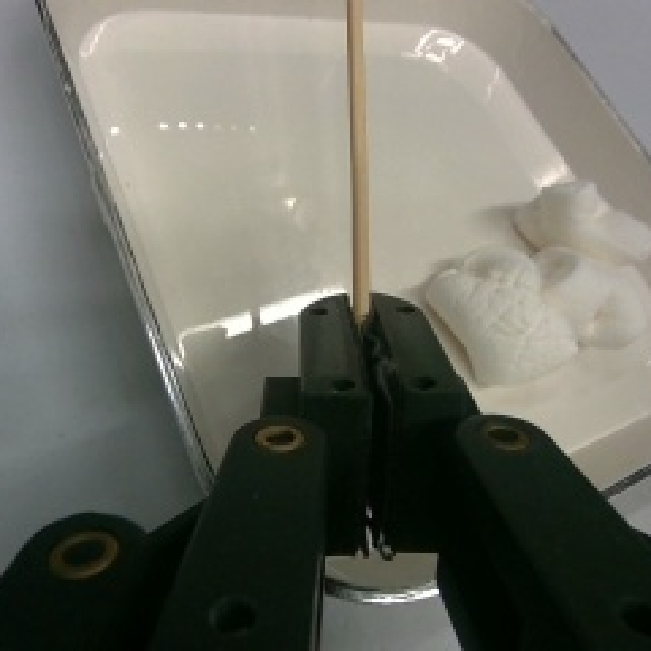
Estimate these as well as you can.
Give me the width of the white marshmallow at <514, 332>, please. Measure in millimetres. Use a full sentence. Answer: The real-world width of the white marshmallow at <514, 332> is close to 18mm.
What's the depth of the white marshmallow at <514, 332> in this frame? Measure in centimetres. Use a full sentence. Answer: The distance from the camera to the white marshmallow at <514, 332> is 12.0cm.
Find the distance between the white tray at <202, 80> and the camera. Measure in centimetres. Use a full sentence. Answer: The white tray at <202, 80> appears at a camera distance of 14.3cm.
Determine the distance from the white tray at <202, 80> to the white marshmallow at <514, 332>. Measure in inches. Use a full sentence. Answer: The white tray at <202, 80> and the white marshmallow at <514, 332> are 3.7in apart.
